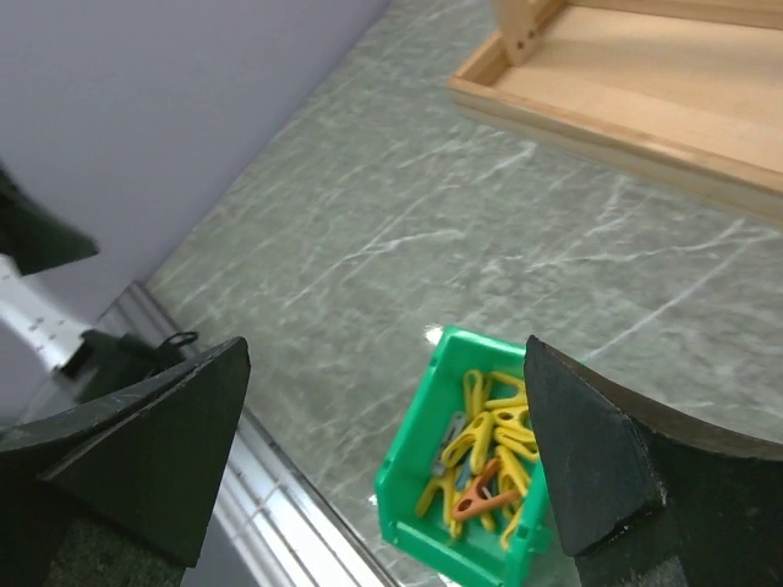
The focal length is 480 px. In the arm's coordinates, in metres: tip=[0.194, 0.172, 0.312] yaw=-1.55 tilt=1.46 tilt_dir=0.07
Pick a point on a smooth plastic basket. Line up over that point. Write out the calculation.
Smooth plastic basket: at (474, 561)
Going straight down, the gripper lands at: (565, 500)
Error right in the picture ≈ -0.064 m
Error up in the picture ≈ -0.043 m
Picture right, in the arm's axes = (cos(yaw), sin(yaw)) = (cos(-1.55), sin(-1.55)) = (0.021, -1.000)
Picture up, in the arm's axes = (-sin(yaw), cos(yaw)) = (1.000, 0.021)
Move = error right × picture right + error up × picture up = -0.064 × (0.021, -1.000) + (-0.043) × (1.000, 0.021) = (-0.044, 0.063) m
Target = tip + move = (0.194, 0.172) + (-0.044, 0.063) = (0.150, 0.235) m
Distance to move = √((-0.044)² + 0.063²) = 0.077 m
Lined up before the move (within 0.02 m)? 0.077 ≥ 0.02, so no
